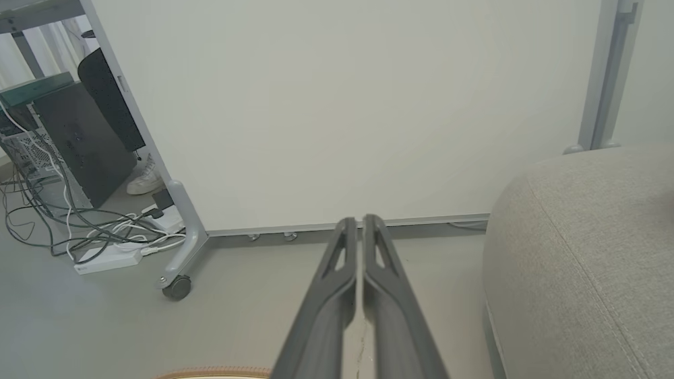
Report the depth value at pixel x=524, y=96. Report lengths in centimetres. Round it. ~61 centimetres.
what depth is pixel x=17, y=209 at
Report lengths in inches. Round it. ~57 inches.
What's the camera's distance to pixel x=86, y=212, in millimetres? ~1295 millimetres.
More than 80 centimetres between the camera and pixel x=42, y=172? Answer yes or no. Yes.
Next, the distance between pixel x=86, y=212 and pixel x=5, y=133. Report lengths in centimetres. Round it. ~37 centimetres.
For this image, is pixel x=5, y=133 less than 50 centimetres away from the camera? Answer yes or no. No.
